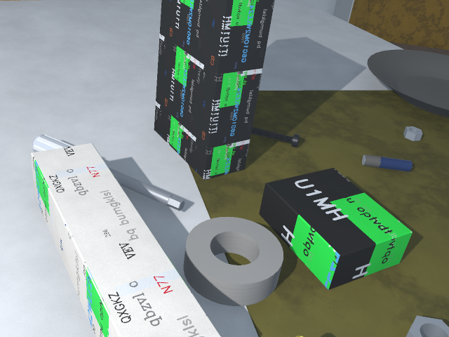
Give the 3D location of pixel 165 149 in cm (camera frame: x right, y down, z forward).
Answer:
(-5.3, -1.7, 45.4)

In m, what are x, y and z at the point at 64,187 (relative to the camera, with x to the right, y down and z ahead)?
(-0.102, 0.012, 0.322)

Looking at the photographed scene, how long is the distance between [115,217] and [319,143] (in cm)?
25.6

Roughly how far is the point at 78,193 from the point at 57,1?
56.8cm

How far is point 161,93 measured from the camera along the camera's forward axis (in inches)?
17.53

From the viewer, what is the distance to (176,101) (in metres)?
0.426

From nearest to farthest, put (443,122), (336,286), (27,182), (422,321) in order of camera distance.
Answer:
1. (422,321)
2. (336,286)
3. (27,182)
4. (443,122)

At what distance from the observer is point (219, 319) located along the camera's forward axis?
0.299 m

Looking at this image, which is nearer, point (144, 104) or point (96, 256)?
point (96, 256)

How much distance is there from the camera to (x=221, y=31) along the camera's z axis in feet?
1.147

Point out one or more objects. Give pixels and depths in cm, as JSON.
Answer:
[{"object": "battery", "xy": [386, 163], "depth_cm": 46.3}]

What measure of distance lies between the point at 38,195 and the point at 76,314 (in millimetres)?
105

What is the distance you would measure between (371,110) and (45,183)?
389mm

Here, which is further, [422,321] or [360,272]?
[360,272]

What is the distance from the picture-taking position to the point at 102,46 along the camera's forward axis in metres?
0.646

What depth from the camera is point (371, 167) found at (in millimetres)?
469

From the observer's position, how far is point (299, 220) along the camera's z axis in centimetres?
34.0

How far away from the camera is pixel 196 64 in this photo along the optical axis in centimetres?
38.7
